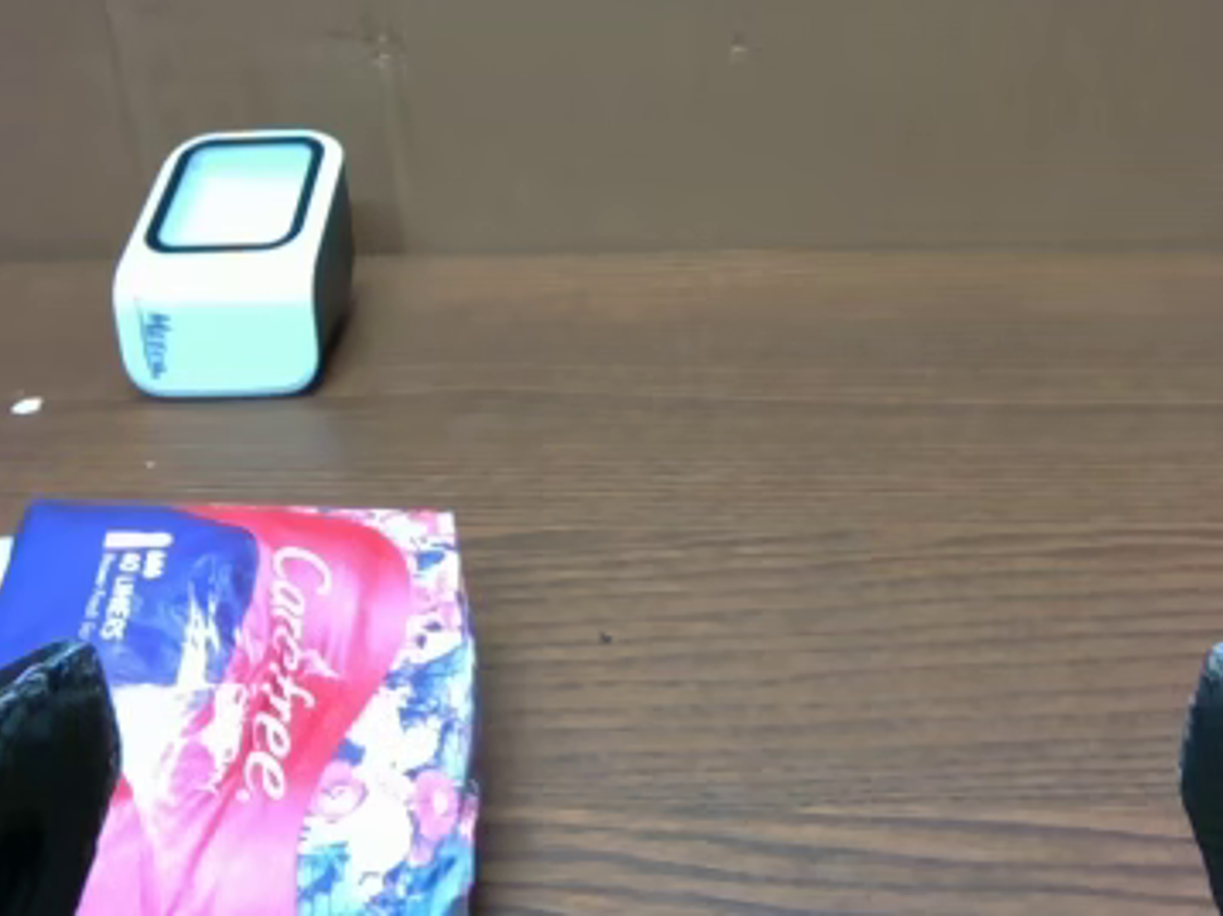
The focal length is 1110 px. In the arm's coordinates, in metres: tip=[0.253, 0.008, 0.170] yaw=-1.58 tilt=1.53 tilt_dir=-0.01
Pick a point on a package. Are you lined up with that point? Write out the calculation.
Package: at (268, 620)
Going straight down, the gripper lands: below the picture
Error right in the picture ≈ -0.097 m
Error up in the picture ≈ 0.138 m
Picture right, in the arm's axes = (cos(yaw), sin(yaw)) = (cos(-1.58), sin(-1.58)) = (-0.009, -1.000)
Picture up, in the arm's axes = (-sin(yaw), cos(yaw)) = (1.000, -0.009)
Move = error right × picture right + error up × picture up = -0.097 × (-0.009, -1.000) + 0.138 × (1.000, -0.009) = (0.139, 0.096) m
Goal = tip + move = (0.253, 0.008) + (0.139, 0.096) = (0.392, 0.104) m
Length of the move = √(0.139² + 0.096²) = 0.169 m
Lined up (within 0.02 m)? 0.169 ≥ 0.02, so no
